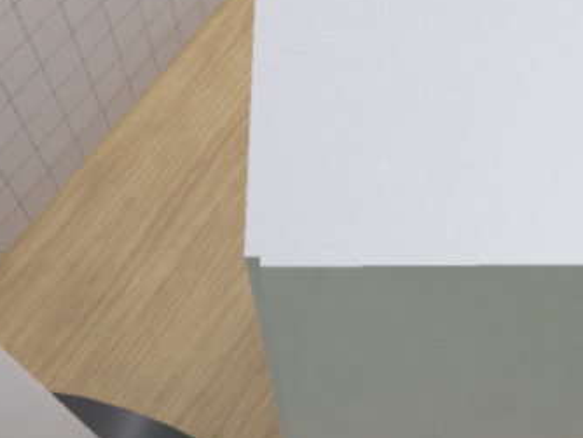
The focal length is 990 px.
Work out how far pixel 253,224 is from the camera's viewpoint. Answer in millimeters. Leave out the unit.
Answer: 223
I want to know how far pixel 548,119 is from pixel 241,287. Answer in millimeters. Leave out the unit.
Answer: 465
Identify whichever of pixel 260,393 and pixel 280,224 lies farther from the camera.
Answer: pixel 260,393
Camera-to-pixel 543,302 range? Answer in millimeters. Leave out the unit.
Answer: 235
Taking 320 mm as the threshold, is pixel 548,119 beyond it from the camera?
Answer: No.
What's the camera depth reading for pixel 241,287? Answer in millimeters. Leave out the unit.
Answer: 682
